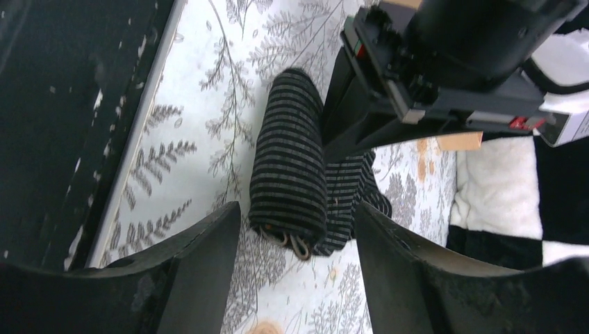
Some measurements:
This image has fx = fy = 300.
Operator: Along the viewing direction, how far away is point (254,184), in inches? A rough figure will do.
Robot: 7 in
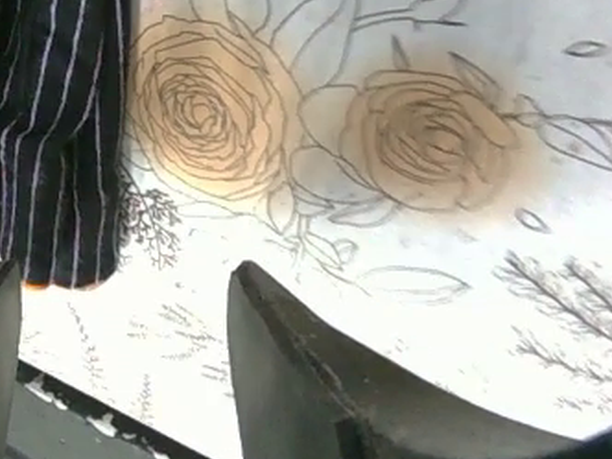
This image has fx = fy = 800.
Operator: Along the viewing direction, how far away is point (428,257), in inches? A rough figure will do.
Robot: 6 in
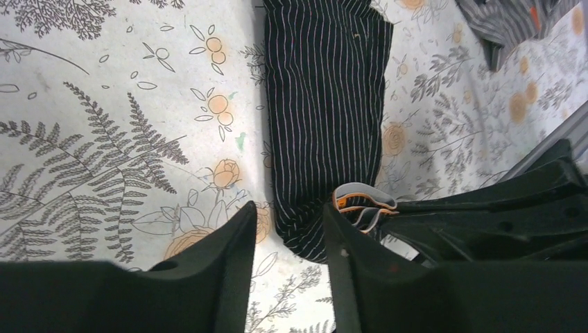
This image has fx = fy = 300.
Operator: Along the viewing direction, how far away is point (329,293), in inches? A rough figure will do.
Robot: 9 in
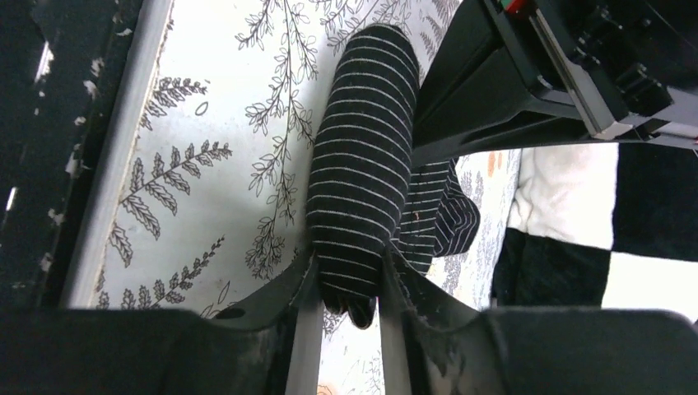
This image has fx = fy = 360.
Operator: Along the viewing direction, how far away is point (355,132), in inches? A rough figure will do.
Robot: 5 in
